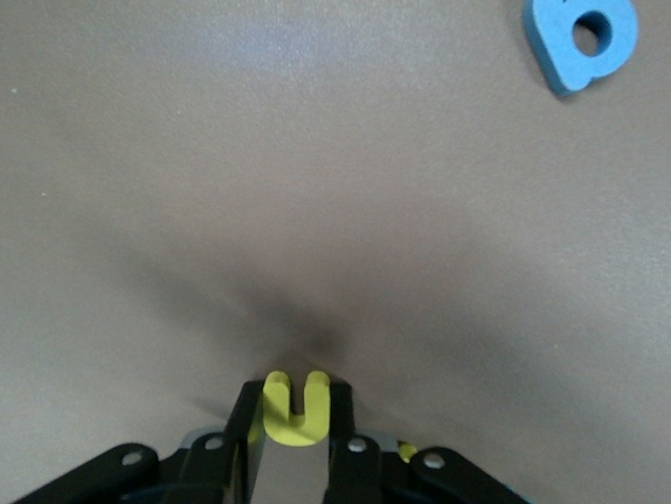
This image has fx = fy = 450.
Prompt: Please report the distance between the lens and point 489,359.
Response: Approximately 15.4 cm

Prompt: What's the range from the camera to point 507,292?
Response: Approximately 14.9 cm

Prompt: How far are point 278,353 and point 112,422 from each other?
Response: Approximately 6.9 cm

